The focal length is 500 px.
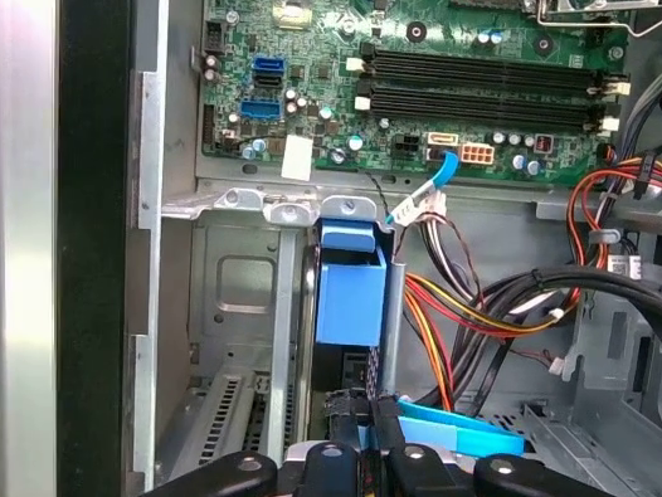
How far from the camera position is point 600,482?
0.843 feet

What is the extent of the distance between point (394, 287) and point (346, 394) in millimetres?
40

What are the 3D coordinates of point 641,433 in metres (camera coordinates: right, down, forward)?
(0.168, 0.100, 0.271)

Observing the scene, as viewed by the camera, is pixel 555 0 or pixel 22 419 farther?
pixel 22 419

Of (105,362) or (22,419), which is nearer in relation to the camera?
(105,362)

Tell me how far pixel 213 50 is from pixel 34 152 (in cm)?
13.5

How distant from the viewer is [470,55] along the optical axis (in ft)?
0.972

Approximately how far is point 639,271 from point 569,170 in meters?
0.073

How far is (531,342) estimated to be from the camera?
343mm

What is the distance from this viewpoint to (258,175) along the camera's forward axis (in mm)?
306

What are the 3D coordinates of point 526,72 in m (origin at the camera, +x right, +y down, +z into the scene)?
(0.117, -0.106, 0.295)

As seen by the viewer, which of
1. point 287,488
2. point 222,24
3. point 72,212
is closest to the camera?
point 287,488

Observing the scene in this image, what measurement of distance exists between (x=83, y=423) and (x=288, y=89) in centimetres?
20.7

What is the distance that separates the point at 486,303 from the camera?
28.0 centimetres

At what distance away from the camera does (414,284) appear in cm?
26.8

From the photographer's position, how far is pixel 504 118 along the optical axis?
0.980ft

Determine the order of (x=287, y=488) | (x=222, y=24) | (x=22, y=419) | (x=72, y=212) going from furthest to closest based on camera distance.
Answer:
(x=22, y=419)
(x=222, y=24)
(x=72, y=212)
(x=287, y=488)

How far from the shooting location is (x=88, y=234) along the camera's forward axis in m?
0.141

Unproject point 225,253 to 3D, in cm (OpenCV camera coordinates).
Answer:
(-6.8, 0.3, 32.3)

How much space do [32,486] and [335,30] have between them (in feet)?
1.195

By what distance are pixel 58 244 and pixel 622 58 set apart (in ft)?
1.058

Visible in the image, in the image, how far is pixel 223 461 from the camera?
4.25 inches

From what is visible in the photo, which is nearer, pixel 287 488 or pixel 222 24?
pixel 287 488
